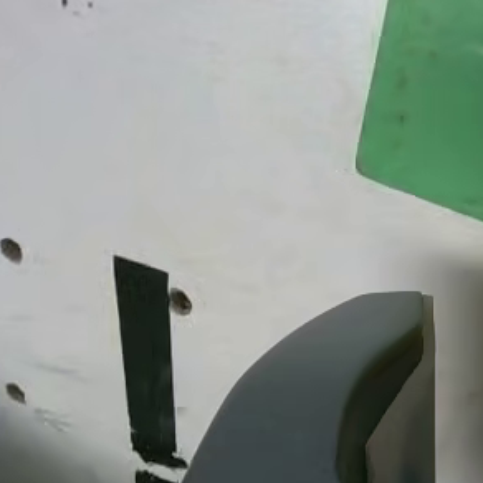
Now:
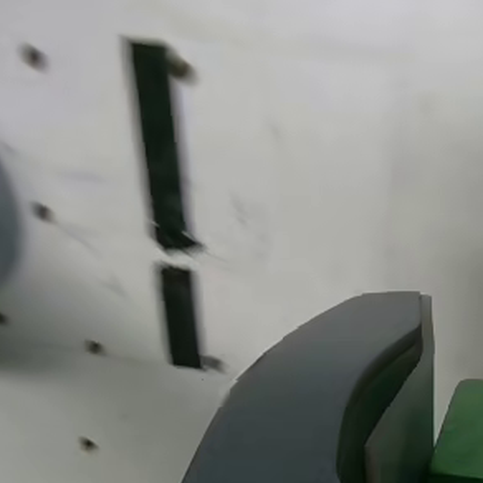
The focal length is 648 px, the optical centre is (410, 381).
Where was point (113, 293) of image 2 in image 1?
[88, 480]
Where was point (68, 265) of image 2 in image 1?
[42, 444]
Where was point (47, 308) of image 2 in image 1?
[18, 475]
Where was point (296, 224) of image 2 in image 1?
hidden
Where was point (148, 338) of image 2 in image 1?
out of view
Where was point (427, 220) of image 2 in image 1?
out of view
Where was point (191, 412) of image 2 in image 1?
out of view
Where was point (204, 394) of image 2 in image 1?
out of view
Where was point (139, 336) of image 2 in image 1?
out of view
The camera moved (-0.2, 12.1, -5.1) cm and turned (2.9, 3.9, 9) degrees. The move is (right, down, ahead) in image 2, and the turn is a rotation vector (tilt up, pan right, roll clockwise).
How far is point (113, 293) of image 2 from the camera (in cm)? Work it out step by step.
Same point in image 1: (88, 480)
Lens distortion: small
With the camera's turn undone = (88, 480) rotated by (-2.9, -3.9, -9) degrees = (50, 573)
Disparity in y = 573 - 293 = 280 px
Pixels from centre = 573 - 381 = 192 px
Depth = (focal length · move down - pixels from centre · move ahead) / disparity = (648 · 12.1 - 192 · (-5.1)) / 280 = (7840.8 - (-979.2)) / 280 = 8820 / 280 = 31.5 cm
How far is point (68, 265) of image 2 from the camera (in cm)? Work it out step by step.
Same point in image 1: (42, 444)
Lens distortion: small
With the camera's turn undone = (42, 444) rotated by (-2.9, -3.9, -9) degrees = (-4, 544)
Disparity in y = 544 - 265 = 279 px
Pixels from centre = 544 - 381 = 163 px
Depth = (focal length · move down - pixels from centre · move ahead) / disparity = (648 · 12.1 - 163 · (-5.1)) / 279 = (7840.8 - (-831.3)) / 279 = 8672.1 / 279 = 31.1 cm
